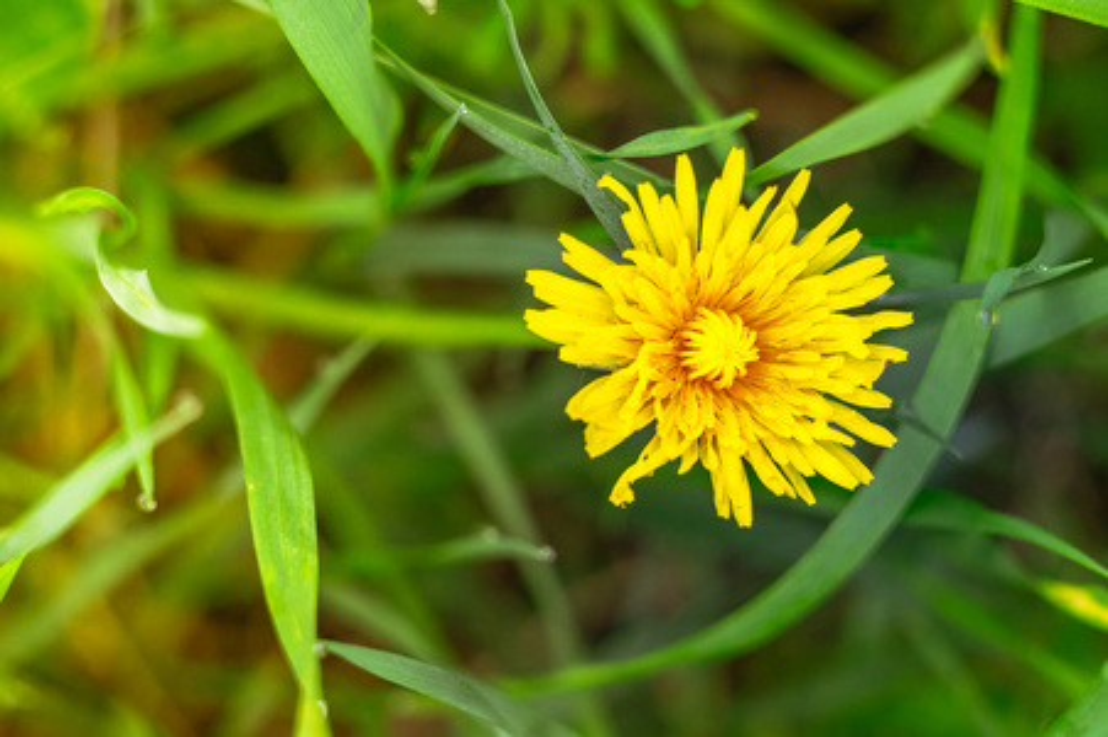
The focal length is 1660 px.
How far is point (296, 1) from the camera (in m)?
0.172
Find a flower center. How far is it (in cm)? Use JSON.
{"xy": [716, 347], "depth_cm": 16.3}
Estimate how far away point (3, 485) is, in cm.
25.7
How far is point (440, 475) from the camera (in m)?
0.270
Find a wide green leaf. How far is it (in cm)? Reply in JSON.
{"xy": [880, 116], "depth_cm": 19.7}
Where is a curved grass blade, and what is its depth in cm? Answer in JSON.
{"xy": [509, 128], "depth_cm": 18.5}
